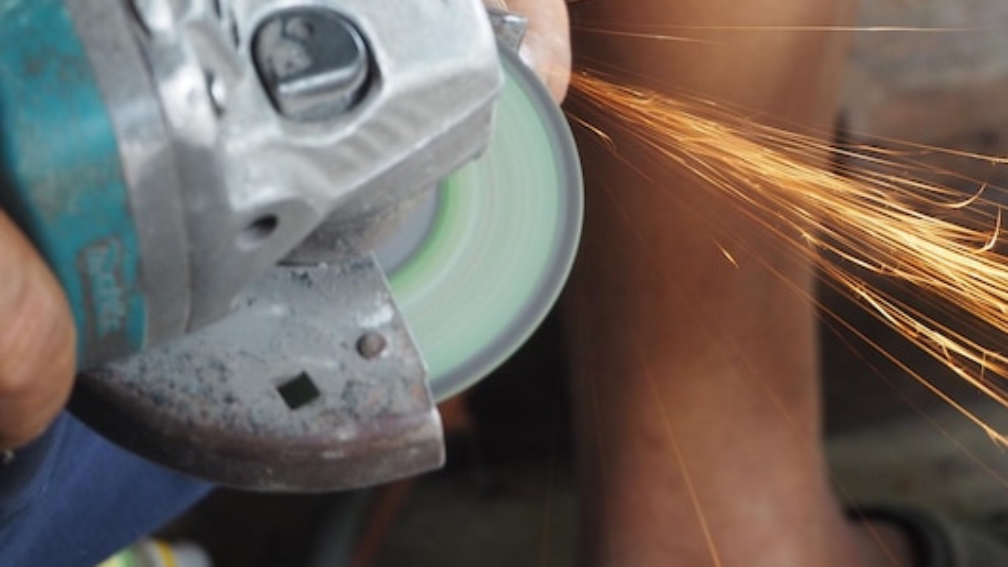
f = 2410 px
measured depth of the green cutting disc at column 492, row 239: 24.5 inches.
